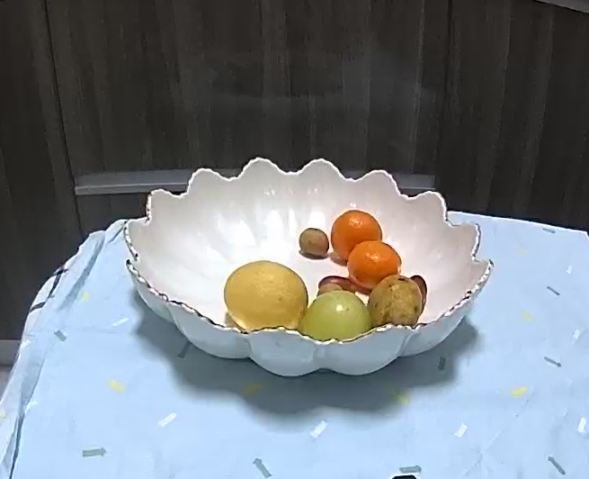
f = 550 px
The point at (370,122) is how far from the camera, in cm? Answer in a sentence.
From where the picture was taken, the point at (370,122) is about 82.8 cm away.
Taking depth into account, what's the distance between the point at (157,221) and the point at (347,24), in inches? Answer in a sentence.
Going straight from the point at (157,221) to the point at (347,24) covers 18.3 in.
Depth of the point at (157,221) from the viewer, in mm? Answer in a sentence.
The camera sees the point at (157,221) at a depth of 455 mm.
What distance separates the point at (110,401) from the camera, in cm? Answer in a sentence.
The point at (110,401) lies at roughly 33.4 cm from the camera.
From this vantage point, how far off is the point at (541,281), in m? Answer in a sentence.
The point at (541,281) has a depth from the camera of 0.508 m.
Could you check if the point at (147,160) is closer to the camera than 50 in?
yes
